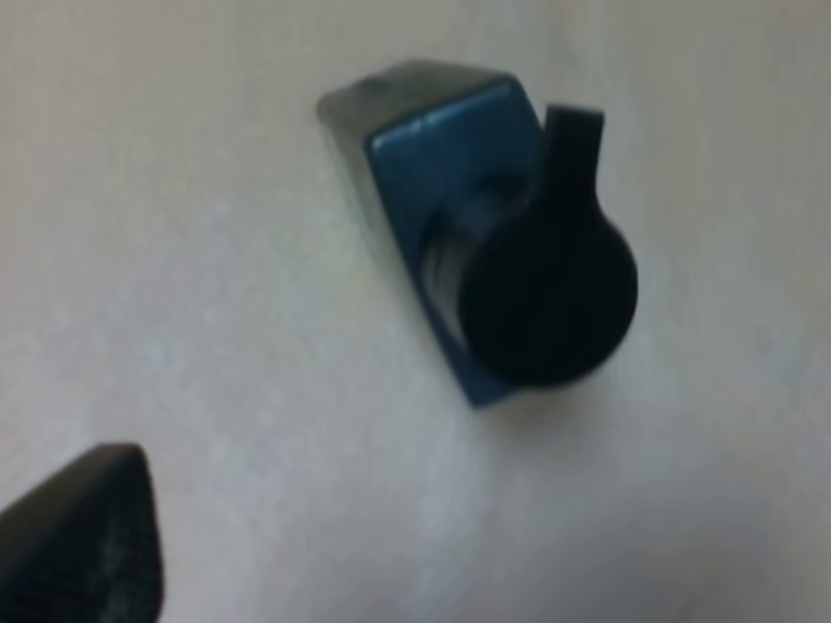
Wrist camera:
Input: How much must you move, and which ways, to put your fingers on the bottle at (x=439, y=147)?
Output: left 2.0cm / up 1.6cm / forward 8.6cm
